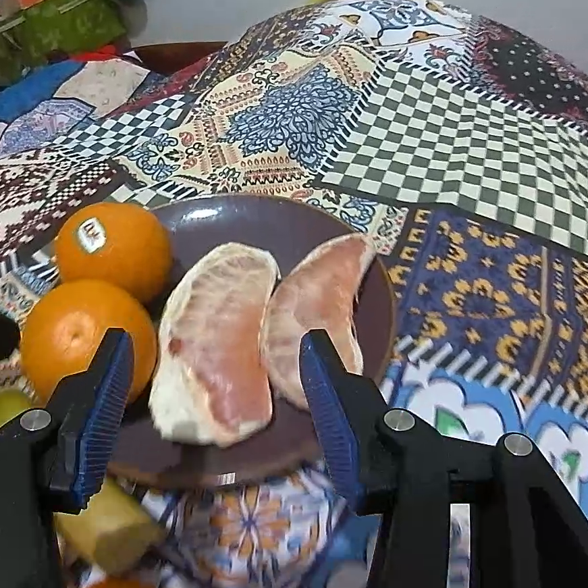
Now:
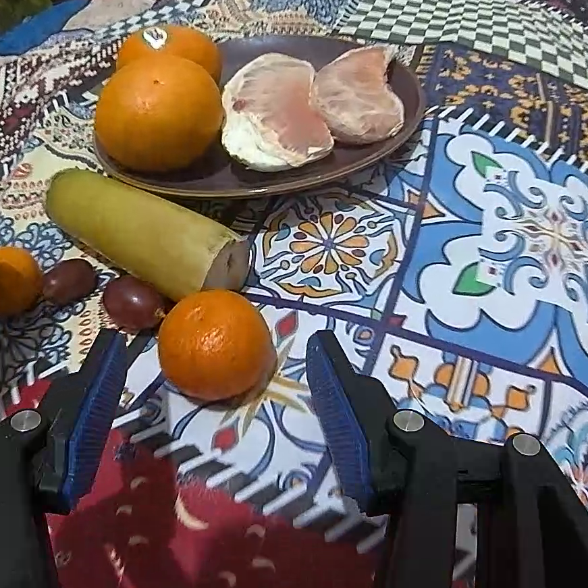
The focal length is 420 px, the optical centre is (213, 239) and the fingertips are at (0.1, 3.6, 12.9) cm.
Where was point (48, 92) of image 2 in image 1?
[0, 243]
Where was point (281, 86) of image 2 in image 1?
[228, 313]
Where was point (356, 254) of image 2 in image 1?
[275, 538]
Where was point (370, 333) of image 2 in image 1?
out of view
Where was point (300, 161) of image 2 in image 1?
[228, 441]
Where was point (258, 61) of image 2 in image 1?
[213, 256]
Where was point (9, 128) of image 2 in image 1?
out of view
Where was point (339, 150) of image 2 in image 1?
[278, 417]
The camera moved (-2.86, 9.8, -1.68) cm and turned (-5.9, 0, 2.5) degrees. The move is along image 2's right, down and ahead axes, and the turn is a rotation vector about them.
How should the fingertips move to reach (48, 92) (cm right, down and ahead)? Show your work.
In image 1: (0, 243)
Lens distortion: too large to triangulate
Depth ≈ 30.4 cm
Right of the camera ≈ -13.2 cm
Down from the camera ≈ -11.9 cm
Offset = (right, down, depth) − fingertips = (-13.2, -11.9, 30.4) − (0.1, 3.6, 12.9) = (-13.3, -15.5, 17.5) cm
Is that point where the fingertips would close? no
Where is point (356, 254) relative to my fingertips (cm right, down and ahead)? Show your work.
In image 1: (275, 538)
Lens distortion: too large to triangulate
Depth ≈ 16.1 cm
Right of the camera ≈ 5.7 cm
Down from the camera ≈ 0.6 cm
Offset = (right, down, depth) − fingertips = (5.7, 0.6, 16.1) − (0.1, 3.6, 12.9) = (5.6, -3.0, 3.2) cm
Is that point where the fingertips would close? no
